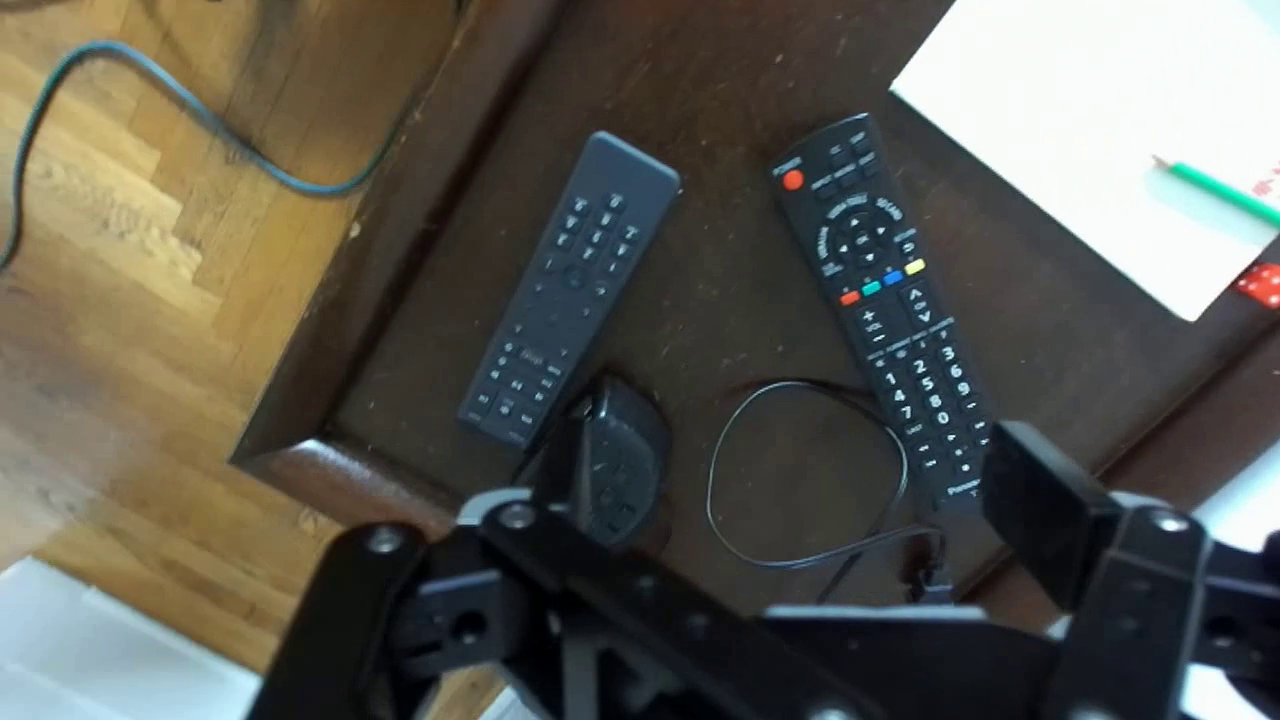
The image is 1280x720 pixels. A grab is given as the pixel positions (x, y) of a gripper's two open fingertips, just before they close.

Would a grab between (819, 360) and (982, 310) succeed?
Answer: Yes

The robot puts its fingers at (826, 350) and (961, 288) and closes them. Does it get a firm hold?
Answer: Yes

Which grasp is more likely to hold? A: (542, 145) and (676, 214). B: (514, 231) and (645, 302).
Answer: B

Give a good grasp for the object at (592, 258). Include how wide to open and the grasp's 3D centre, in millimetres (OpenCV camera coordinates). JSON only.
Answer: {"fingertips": [[505, 268], [619, 329]], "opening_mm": 66, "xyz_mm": [-43, -33, 377]}

